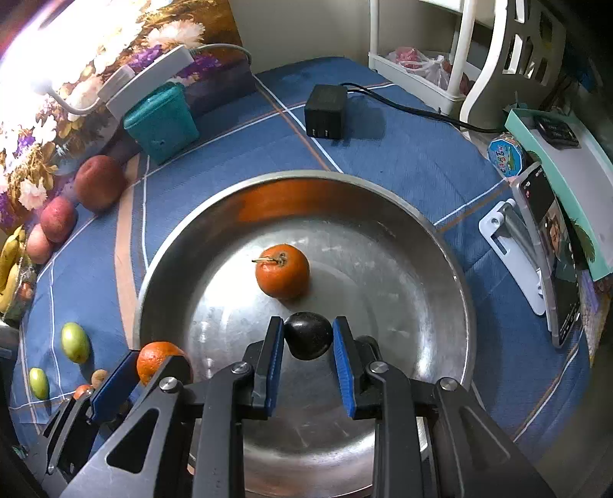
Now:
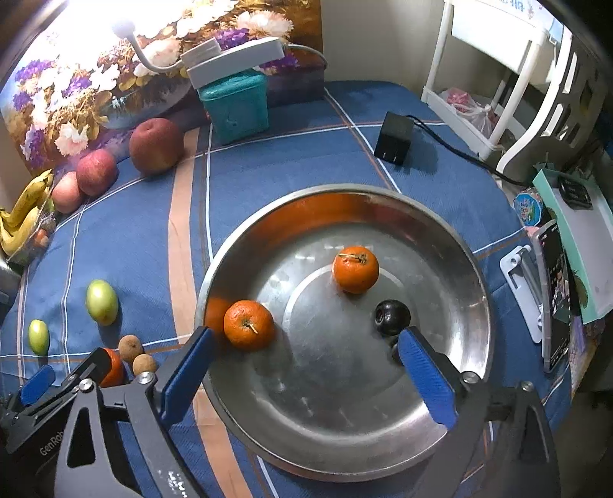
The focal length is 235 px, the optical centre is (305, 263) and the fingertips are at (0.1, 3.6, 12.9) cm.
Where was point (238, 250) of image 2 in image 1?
[162, 274]
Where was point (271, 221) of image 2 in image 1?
[191, 237]
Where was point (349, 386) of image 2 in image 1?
[295, 403]
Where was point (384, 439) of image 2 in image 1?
[347, 460]
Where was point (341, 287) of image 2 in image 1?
[268, 294]
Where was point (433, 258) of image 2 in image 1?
[385, 238]
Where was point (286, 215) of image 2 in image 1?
[205, 225]
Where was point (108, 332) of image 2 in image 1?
[86, 370]
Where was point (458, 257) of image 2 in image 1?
[414, 231]
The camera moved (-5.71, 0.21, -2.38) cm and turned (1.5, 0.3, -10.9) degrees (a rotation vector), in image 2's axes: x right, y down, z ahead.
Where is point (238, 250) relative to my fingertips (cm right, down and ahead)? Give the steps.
Match in image 1: (162, 274)
Lens distortion: too large to triangulate
Depth by eye: about 17.8 cm
Right of the camera = (x - centre x) * depth / focal length = (238 - 305) * 17.8 / 235 = -5.1 cm
Down from the camera = (y - centre y) * depth / focal length = (250 - 263) * 17.8 / 235 = -1.0 cm
Offset = (right, down, depth) - fingertips = (-5.1, -1.0, 17.8) - (0.1, 3.6, 12.9) = (-5.2, -4.6, 4.9) cm
If I closed now, would that point be between the fingertips? no
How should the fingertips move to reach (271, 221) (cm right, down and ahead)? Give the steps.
Match in image 1: (191, 237)
Lens distortion: too large to triangulate
Depth by eye: about 18.9 cm
Right of the camera = (x - centre x) * depth / focal length = (271 - 305) * 18.9 / 235 = -2.7 cm
Down from the camera = (y - centre y) * depth / focal length = (221 - 263) * 18.9 / 235 = -3.4 cm
Offset = (right, down, depth) - fingertips = (-2.7, -3.4, 18.9) - (0.1, 3.6, 12.9) = (-2.8, -7.0, 6.0) cm
If I closed now, would that point be between the fingertips? no
